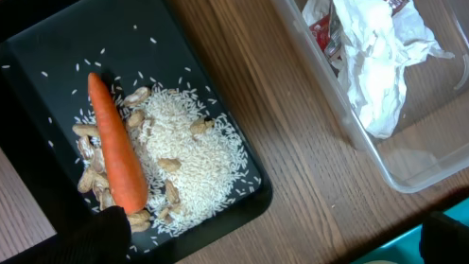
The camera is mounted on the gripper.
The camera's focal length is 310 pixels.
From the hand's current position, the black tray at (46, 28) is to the left.
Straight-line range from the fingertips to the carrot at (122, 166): 0.231 metres.
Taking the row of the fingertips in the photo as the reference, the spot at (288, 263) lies below it.
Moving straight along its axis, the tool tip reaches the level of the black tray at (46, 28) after 0.225 metres.
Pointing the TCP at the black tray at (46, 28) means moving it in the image up.
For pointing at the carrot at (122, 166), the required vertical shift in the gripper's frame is down.
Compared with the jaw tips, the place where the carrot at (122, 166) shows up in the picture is higher.
